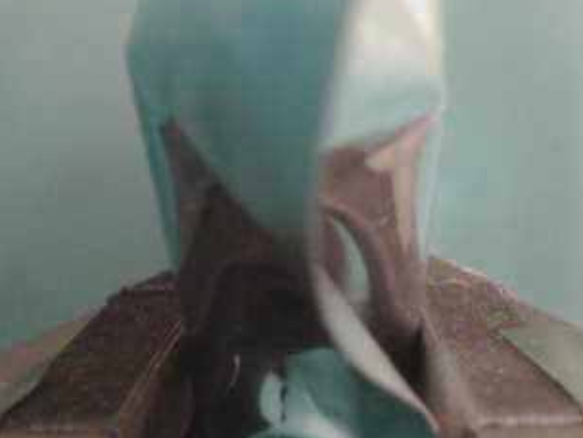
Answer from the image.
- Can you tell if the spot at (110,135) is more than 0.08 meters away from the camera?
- Yes
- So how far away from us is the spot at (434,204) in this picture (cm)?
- The camera is 17 centimeters from the spot at (434,204).
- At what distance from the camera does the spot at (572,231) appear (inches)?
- Approximately 7 inches.
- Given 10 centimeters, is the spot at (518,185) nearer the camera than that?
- No
